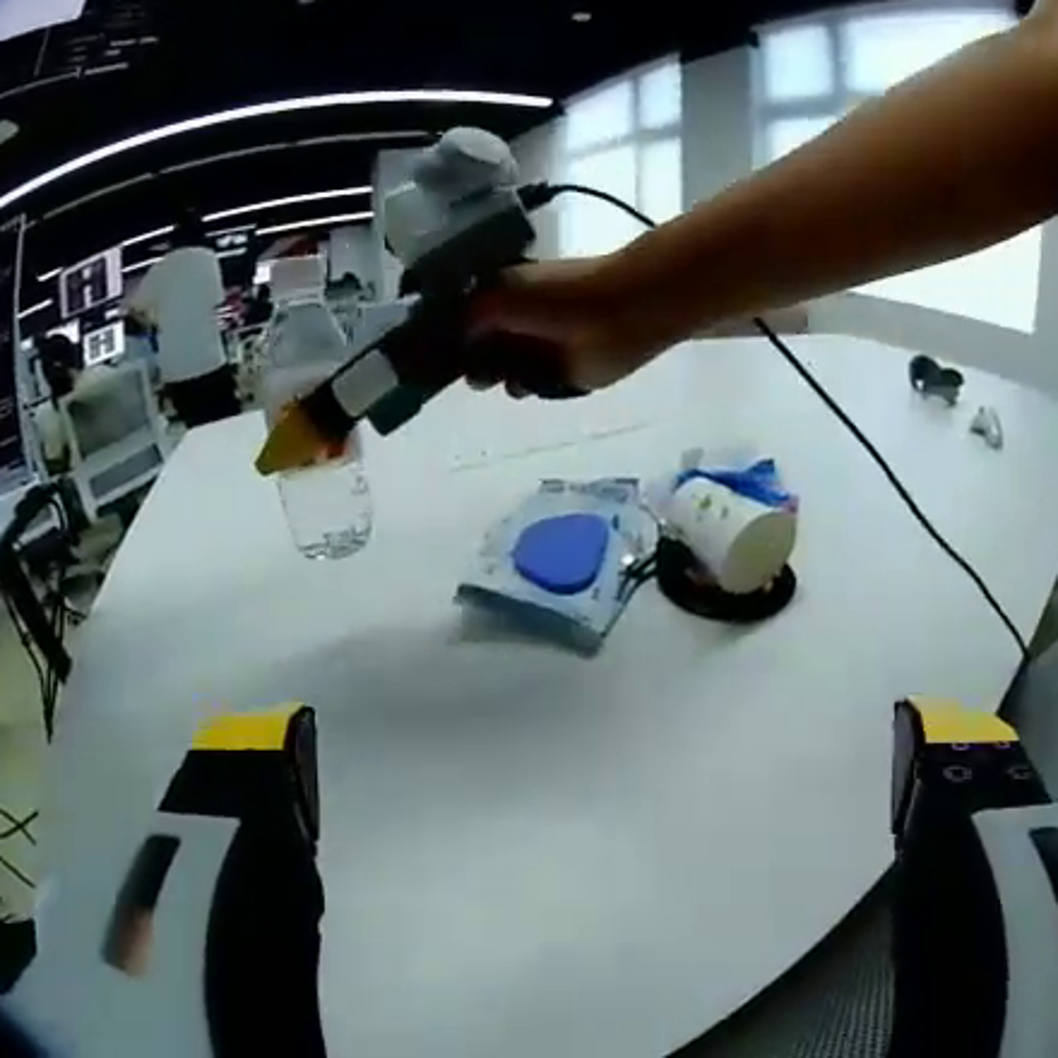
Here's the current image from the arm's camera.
Which has more distance from the camera: the white paper cup at (739, 539) or the blue disc?
Options: the white paper cup | the blue disc
the blue disc
length the white paper cup at (739, 539) please
Options: 3.8 in | 2.5 in | 1.7 in
3.8 in
How much is the width of the white paper cup at (739, 539)?
Options: 1.0 in | 1.5 in | 3.6 in | 2.3 in
2.3 in
